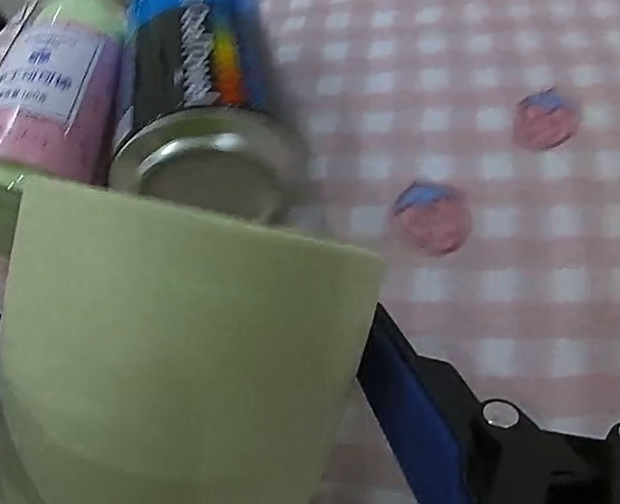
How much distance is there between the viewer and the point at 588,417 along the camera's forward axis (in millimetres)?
137

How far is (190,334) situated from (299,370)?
21mm

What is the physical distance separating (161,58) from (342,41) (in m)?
0.115

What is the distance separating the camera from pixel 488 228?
0.582 ft

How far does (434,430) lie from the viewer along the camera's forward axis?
8.5cm

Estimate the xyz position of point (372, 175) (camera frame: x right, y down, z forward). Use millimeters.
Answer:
(25, -29, 200)

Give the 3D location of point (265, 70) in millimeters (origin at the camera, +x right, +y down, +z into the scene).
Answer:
(-14, -64, 175)

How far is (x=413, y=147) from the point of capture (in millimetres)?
203

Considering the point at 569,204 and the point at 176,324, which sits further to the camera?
the point at 569,204

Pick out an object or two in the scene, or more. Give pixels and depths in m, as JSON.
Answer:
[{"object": "green cup", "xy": [179, 381], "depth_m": 0.078}, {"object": "tabletop", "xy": [556, 63], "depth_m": 0.207}]

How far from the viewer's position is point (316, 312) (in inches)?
3.41

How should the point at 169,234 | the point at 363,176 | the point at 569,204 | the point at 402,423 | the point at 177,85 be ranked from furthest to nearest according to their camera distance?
the point at 363,176 > the point at 569,204 > the point at 177,85 > the point at 402,423 > the point at 169,234

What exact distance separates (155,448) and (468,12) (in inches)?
9.51

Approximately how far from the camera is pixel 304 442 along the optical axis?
0.096m

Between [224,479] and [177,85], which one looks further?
[177,85]

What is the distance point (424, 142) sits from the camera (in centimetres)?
20.2

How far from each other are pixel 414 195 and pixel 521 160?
4.6 centimetres

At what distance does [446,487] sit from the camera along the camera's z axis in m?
0.078
